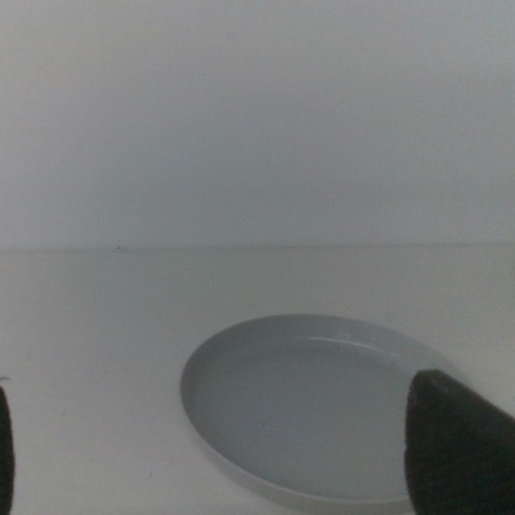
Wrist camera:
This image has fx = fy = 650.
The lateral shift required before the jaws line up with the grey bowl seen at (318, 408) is 7.7 cm to the right.
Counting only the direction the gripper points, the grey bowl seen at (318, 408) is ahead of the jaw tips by 24.2 cm.
